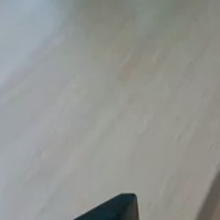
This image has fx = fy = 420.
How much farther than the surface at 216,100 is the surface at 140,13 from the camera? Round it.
0.06 m.
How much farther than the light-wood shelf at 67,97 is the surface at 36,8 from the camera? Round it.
0.07 m.
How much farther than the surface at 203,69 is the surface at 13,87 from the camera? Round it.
0.04 m.
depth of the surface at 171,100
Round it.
0.17 m.
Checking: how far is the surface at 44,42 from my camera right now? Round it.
0.23 m.
